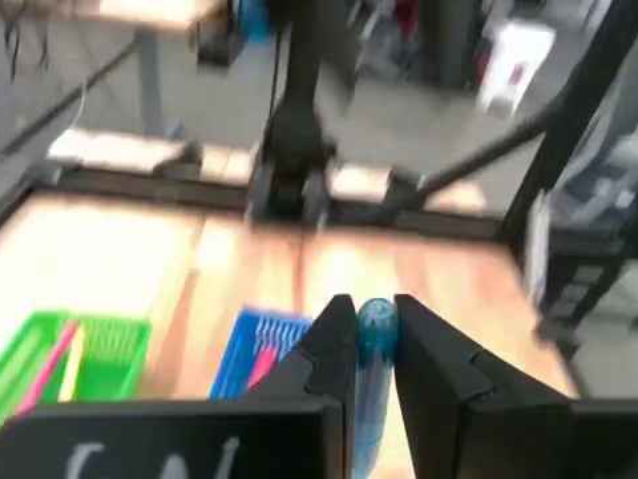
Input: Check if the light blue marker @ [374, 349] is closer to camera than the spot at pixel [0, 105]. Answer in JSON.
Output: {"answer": true}
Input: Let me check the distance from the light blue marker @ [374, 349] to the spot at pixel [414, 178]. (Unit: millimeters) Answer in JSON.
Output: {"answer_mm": 678}
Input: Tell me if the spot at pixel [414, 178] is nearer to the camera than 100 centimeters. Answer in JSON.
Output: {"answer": true}
